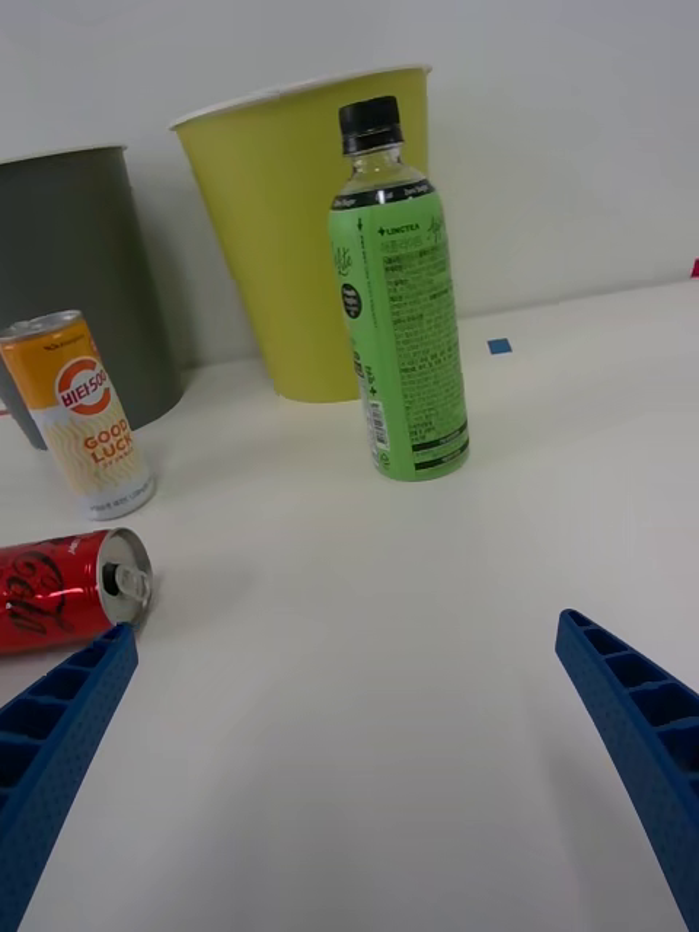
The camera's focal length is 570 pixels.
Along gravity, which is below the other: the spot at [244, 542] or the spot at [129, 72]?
the spot at [244, 542]
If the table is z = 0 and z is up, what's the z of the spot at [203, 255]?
approximately 11.8 centimeters
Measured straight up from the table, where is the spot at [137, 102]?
approximately 26.3 centimeters
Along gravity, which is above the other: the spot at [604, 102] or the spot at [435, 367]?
the spot at [604, 102]
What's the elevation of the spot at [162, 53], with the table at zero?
approximately 29.4 centimeters
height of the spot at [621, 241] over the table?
approximately 5.0 centimeters
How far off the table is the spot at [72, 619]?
approximately 2.9 centimeters
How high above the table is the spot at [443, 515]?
approximately 0.0 centimeters
